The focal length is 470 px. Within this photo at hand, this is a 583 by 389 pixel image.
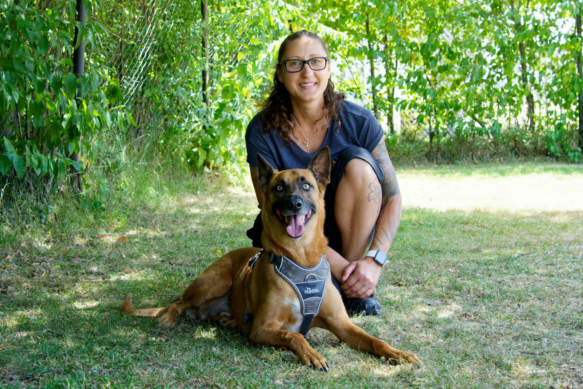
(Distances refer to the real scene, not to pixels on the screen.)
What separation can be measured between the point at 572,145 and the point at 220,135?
723cm

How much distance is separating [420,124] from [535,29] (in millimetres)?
2805

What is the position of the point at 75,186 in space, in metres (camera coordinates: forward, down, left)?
(4.66, -0.08, 2.13)

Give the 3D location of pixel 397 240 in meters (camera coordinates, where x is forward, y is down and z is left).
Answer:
(4.45, 0.44, -1.00)

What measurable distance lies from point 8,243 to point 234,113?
10.2 feet

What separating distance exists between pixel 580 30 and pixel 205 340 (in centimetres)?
944

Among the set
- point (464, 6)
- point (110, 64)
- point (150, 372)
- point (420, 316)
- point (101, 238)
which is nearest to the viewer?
point (150, 372)

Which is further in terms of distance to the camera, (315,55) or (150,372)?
(315,55)

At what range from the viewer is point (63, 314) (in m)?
2.85

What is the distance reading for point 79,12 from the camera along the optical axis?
4316 millimetres

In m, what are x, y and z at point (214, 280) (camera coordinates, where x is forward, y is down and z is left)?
(2.98, 0.54, 0.48)

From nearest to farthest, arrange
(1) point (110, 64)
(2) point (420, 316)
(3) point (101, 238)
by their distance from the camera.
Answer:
(2) point (420, 316) < (3) point (101, 238) < (1) point (110, 64)

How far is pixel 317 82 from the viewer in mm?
3201

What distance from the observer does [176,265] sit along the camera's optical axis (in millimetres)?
3924

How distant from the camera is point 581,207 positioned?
17.9 ft

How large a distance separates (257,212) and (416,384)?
12.8 ft

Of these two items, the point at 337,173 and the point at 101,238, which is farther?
the point at 101,238

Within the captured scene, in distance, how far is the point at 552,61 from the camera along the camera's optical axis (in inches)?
368

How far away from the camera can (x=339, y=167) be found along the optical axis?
3182 millimetres

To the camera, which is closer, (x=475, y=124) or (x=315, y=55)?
(x=315, y=55)

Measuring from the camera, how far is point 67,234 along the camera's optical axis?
432 cm

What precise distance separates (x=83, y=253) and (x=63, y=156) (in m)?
0.84

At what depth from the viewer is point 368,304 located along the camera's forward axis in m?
2.88
